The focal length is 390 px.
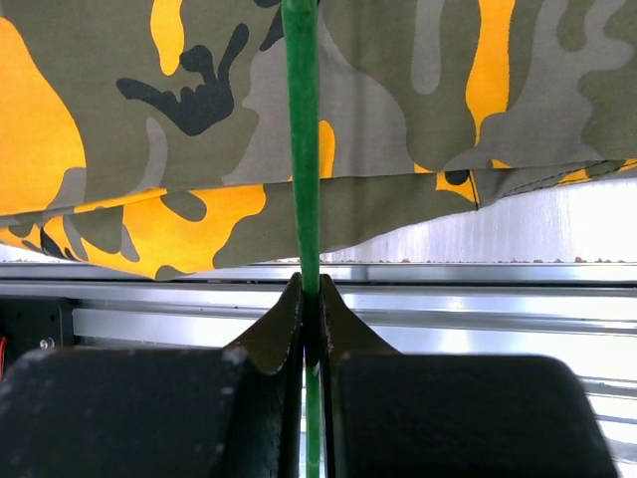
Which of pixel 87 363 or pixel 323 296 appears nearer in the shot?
pixel 87 363

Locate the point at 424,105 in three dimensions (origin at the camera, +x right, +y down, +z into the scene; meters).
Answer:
(0.049, -0.062, 0.182)

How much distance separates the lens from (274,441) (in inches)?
2.53

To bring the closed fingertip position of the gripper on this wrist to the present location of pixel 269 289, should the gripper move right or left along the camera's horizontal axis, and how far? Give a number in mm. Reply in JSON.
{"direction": "left", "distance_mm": 29}

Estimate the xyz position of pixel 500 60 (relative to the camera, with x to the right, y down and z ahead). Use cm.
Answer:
(7.8, -7.7, 16.7)

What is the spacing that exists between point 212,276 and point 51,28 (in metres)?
0.180

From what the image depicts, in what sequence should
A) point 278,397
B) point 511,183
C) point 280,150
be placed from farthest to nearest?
point 280,150 > point 511,183 > point 278,397

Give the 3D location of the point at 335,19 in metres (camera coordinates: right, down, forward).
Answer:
(0.008, -0.107, 0.189)

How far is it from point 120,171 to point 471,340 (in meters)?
0.231

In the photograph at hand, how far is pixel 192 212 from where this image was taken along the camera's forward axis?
22.5cm

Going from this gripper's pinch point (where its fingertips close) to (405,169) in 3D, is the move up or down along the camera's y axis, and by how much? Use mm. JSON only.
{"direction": "up", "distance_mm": 51}

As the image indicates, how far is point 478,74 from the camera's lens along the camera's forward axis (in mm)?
172

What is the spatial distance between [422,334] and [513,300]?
0.166 feet

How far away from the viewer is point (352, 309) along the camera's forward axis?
0.760 ft

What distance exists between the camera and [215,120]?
0.226m

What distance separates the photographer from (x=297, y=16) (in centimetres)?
7.4

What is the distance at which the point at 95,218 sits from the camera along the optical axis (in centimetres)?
25.2

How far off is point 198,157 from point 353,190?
0.096 meters

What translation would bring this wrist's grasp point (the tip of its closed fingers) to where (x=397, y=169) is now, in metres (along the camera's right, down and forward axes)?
(0.040, -0.051, 0.037)

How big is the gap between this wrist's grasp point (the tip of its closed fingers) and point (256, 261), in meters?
0.074

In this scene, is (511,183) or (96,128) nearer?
(511,183)

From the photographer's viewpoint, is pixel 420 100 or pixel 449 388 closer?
pixel 449 388

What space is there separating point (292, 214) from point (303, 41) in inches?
5.21

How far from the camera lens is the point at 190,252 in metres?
0.227

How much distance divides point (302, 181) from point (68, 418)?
7.2 centimetres

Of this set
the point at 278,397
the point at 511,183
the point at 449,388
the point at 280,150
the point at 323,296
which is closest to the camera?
the point at 449,388

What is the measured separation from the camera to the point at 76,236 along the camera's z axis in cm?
25.2
